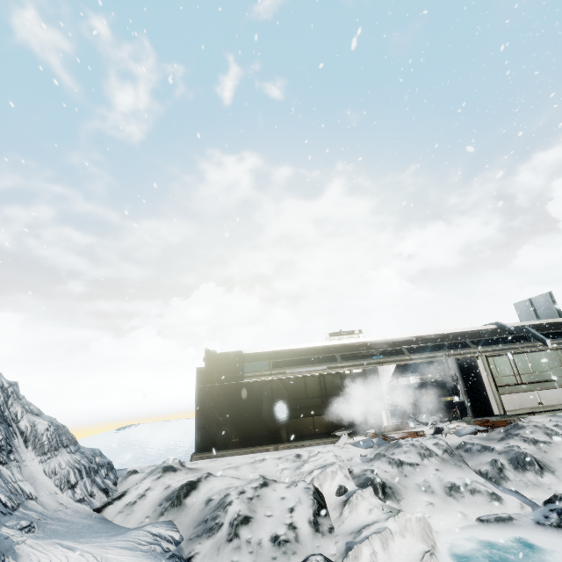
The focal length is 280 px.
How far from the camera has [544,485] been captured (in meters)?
7.80

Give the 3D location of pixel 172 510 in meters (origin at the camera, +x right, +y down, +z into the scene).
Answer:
(-2.92, 6.18, 7.57)

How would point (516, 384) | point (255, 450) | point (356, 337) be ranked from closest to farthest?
point (255, 450) < point (516, 384) < point (356, 337)

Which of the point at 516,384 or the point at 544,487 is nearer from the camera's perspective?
the point at 544,487

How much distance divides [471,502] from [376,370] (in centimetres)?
635

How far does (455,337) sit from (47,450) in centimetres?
1921

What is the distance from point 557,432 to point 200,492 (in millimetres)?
12122

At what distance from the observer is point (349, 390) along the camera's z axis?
1359cm

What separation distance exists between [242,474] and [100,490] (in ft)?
13.8

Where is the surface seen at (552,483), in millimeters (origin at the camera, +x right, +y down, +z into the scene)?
(7579, 5644, 7836)

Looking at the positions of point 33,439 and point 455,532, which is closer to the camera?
point 455,532

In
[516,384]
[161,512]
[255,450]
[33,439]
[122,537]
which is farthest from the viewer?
[516,384]

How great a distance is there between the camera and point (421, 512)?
23.1 ft

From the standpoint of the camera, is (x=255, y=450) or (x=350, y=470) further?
(x=255, y=450)

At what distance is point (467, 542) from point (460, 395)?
791 centimetres

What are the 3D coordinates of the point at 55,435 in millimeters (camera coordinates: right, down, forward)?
(-6888, 4713, 8594)

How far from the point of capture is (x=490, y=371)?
13898 millimetres

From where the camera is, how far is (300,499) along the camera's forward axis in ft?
23.5

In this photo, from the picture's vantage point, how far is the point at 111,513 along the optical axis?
773cm

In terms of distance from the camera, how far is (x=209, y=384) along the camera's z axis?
13.6 m

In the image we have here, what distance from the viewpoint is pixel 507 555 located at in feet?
19.2

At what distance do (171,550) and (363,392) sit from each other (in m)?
9.72

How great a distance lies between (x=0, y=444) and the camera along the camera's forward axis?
729cm
